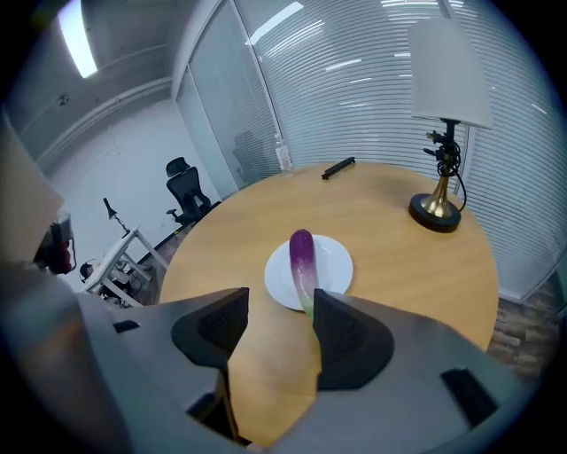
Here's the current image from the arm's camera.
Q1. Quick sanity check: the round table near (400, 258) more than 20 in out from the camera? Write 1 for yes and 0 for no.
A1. 0

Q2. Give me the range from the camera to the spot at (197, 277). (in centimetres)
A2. 29.8 cm

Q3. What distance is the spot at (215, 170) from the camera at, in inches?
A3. 83.0 in

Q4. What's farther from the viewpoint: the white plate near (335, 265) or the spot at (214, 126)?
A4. The spot at (214, 126)

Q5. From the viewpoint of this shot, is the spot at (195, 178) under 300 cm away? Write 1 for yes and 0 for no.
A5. 1

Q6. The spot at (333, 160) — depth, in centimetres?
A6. 74.6 cm

